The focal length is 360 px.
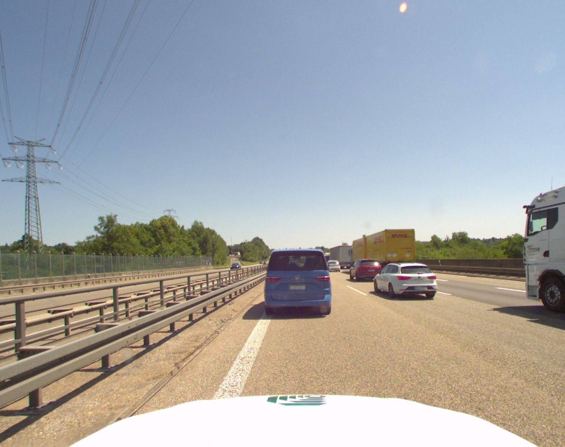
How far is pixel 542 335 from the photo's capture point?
22.3 feet

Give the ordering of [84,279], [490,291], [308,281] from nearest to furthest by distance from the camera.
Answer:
[308,281] → [490,291] → [84,279]

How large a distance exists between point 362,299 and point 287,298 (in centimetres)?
523

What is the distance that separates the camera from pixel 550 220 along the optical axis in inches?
407

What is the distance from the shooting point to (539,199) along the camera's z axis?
10635 mm

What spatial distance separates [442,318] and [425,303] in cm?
343

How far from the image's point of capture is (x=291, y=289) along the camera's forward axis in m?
9.59

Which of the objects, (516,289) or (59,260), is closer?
(516,289)

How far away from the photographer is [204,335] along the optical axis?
7.08 metres

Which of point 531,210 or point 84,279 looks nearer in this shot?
point 531,210

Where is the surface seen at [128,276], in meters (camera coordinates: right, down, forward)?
(-20.97, 7.31, 49.40)

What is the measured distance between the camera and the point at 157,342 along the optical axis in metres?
6.26

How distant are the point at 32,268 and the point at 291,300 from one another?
111 feet

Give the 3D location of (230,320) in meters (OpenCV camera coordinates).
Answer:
(-1.32, 2.46, 9.10)

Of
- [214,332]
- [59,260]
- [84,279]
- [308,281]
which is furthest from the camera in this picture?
[84,279]

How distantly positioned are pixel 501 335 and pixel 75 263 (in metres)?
42.7

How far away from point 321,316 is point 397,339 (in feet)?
10.7

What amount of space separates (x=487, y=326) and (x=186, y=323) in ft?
22.6

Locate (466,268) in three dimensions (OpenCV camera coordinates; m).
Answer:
(16.72, 4.05, 32.08)

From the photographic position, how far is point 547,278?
10.5m

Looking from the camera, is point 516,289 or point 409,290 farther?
point 516,289

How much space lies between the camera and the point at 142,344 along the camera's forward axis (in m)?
6.20

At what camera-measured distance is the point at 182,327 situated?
786cm
